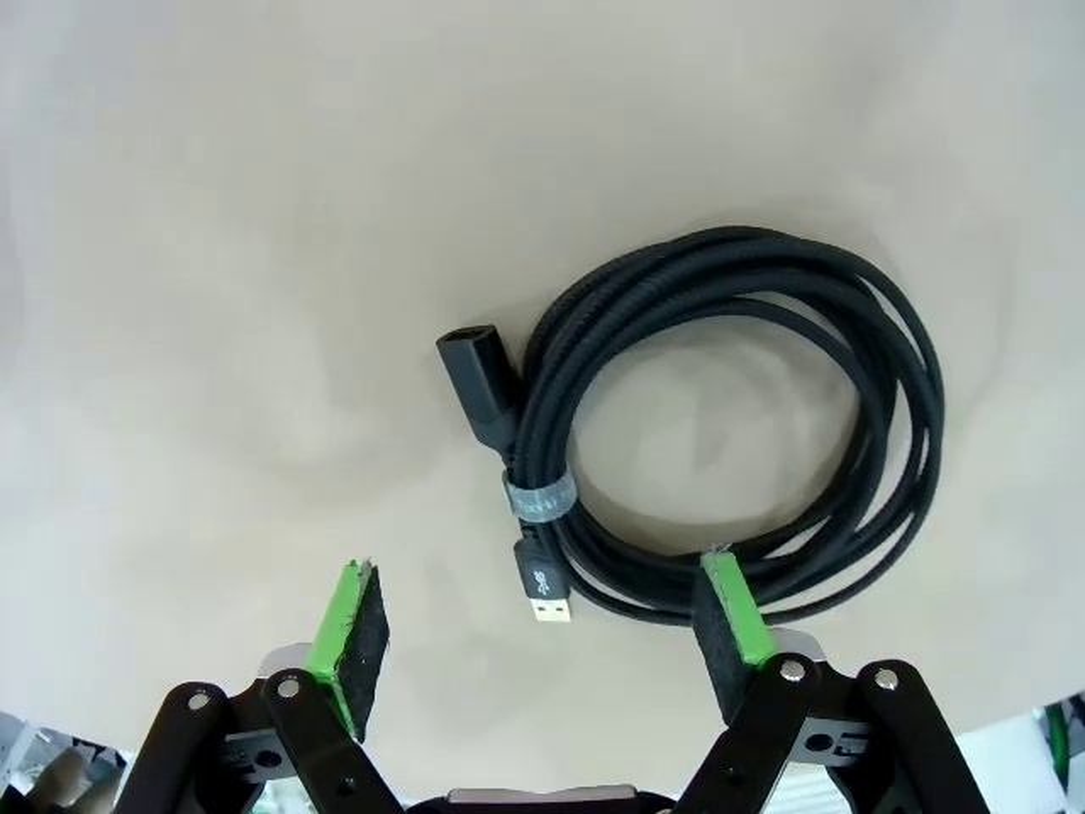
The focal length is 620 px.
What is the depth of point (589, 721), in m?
0.237
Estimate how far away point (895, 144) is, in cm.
13.9
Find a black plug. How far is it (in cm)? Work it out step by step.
Location: (484, 377)
Endpoints: (461, 401), (517, 377)
Span in the image = √((517 - 461)² + (401 - 377)²) = 61 px
Real span ≈ 1.6 cm
Distance from the camera = focal length · real span / span in the image = 620 · 1.6 / 61 = 16.3 cm
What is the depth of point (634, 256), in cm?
14.6
